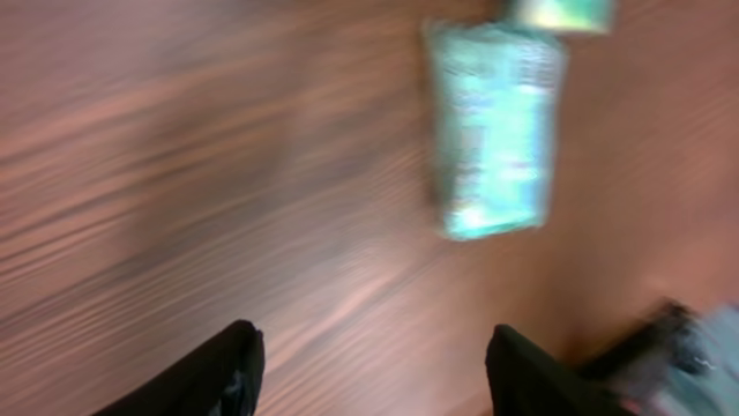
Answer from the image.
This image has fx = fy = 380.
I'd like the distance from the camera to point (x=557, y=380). Approximately 6.5 centimetres
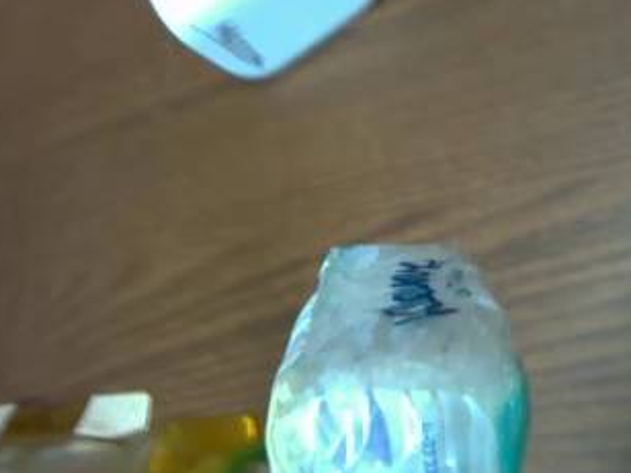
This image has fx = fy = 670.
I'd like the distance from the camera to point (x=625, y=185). Approximately 22.7 centimetres
